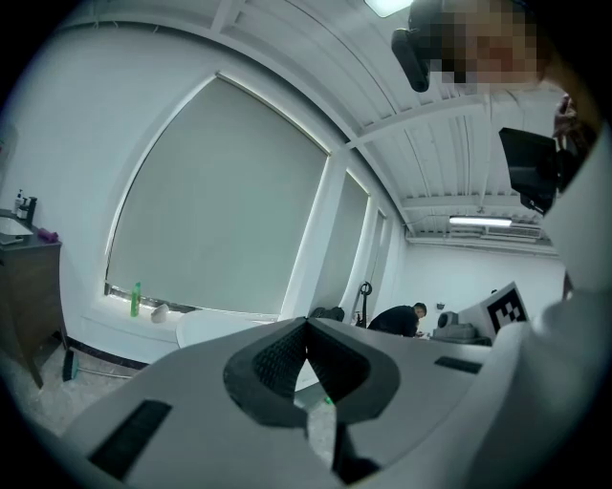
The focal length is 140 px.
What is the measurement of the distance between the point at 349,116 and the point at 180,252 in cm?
224.6

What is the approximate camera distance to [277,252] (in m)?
1.377

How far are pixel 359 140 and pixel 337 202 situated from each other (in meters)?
0.873

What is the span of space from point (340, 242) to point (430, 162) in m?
1.834

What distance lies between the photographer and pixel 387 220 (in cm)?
281.1

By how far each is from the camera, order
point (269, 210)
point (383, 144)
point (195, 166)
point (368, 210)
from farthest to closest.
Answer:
point (368, 210) > point (383, 144) > point (269, 210) > point (195, 166)

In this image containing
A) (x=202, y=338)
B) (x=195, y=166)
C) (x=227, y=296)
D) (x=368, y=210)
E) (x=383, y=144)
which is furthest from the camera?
(x=368, y=210)

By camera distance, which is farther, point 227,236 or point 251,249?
point 251,249

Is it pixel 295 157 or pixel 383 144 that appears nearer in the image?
pixel 295 157

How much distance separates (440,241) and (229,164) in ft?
14.078

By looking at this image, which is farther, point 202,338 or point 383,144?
point 383,144

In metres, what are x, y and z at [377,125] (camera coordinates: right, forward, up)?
(0.848, 1.312, 1.439)

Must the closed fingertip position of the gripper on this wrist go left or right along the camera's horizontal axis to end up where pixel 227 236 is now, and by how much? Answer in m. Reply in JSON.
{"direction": "left", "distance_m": 0.644}

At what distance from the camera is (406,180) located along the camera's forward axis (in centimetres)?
207.4

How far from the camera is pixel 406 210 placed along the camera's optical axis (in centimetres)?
265.6

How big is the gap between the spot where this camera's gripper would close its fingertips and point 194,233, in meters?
1.182

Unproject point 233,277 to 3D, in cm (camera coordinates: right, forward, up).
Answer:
(-61.0, 113.4, -26.6)

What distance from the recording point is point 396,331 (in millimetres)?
1449

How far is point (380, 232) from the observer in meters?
2.751

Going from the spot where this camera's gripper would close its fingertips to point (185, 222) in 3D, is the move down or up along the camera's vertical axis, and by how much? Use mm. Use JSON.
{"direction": "up", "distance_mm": 232}

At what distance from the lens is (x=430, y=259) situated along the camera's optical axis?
298.0 centimetres

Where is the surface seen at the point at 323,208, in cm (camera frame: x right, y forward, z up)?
(19.1, 151.0, 40.4)

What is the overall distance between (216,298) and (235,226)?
62.3 centimetres

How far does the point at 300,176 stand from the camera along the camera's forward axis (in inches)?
57.83

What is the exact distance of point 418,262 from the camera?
3.178 metres

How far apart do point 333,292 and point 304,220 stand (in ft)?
3.515

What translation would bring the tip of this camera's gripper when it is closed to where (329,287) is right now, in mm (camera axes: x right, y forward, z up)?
(304, 1743, -488)
